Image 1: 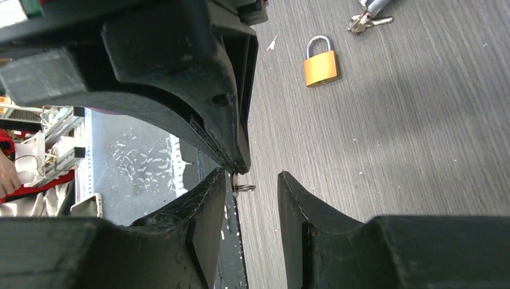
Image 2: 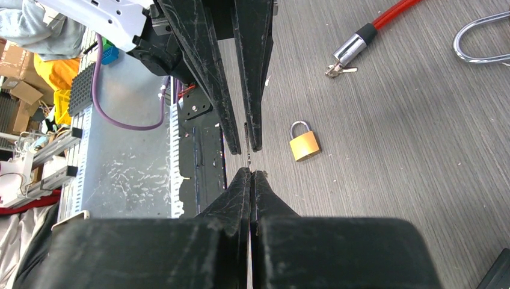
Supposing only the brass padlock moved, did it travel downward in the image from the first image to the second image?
Yes.
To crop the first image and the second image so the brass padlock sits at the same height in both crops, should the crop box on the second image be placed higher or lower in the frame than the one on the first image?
Lower.
